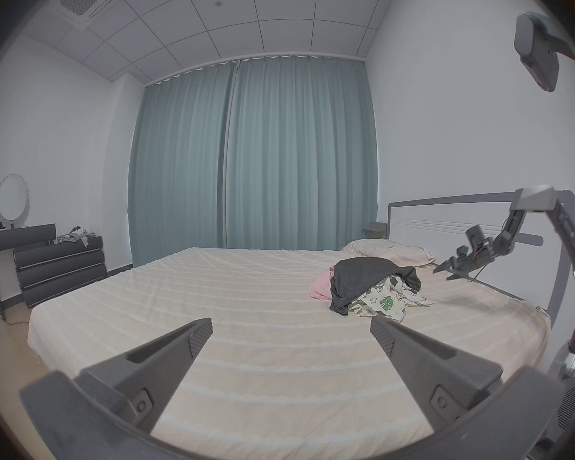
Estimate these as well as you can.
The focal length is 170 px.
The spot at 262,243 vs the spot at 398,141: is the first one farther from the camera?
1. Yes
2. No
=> 1.
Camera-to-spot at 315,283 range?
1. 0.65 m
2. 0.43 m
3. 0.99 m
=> 1.
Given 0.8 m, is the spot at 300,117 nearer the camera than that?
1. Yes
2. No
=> 2.
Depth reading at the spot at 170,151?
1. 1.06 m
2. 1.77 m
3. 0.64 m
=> 2.
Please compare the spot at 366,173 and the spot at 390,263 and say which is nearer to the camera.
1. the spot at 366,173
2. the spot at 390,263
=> 2.
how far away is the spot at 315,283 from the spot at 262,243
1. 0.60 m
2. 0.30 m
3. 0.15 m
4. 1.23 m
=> 4.
